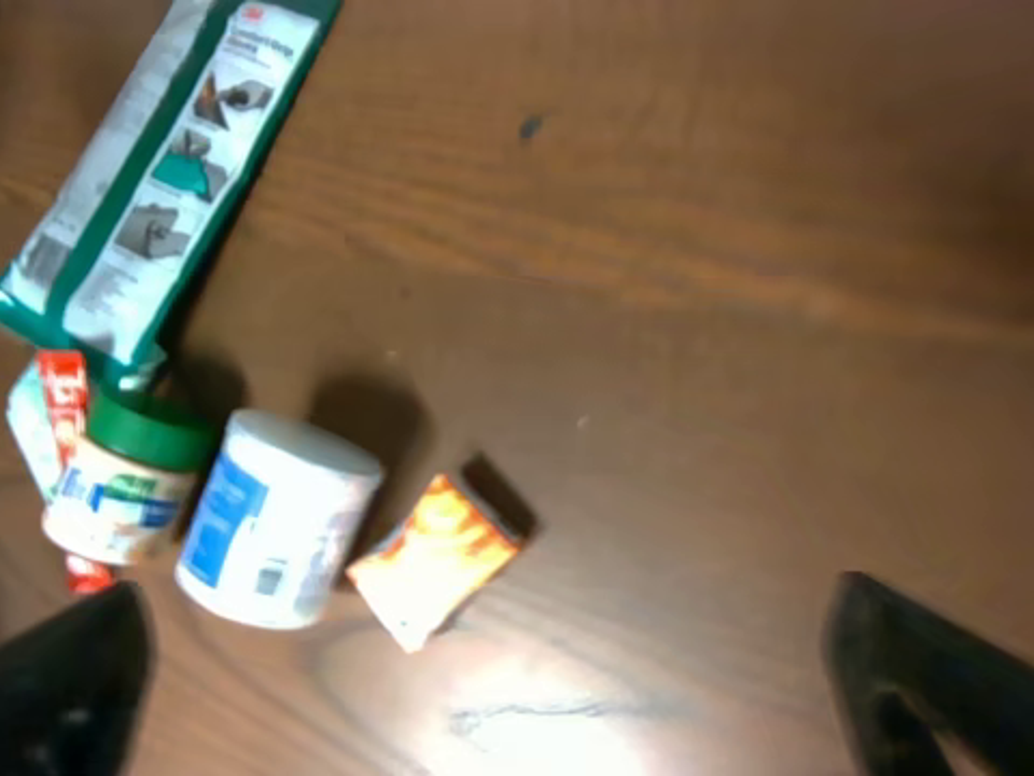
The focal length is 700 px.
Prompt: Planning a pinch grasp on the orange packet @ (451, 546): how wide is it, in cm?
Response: Maybe 4.5 cm.

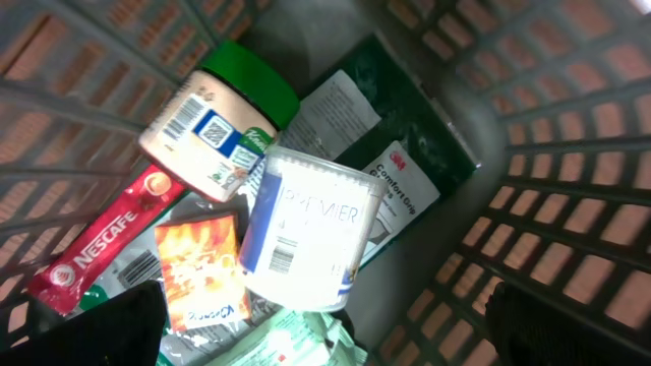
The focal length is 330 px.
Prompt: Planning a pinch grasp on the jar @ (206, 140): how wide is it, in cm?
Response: Maybe 8.2 cm.

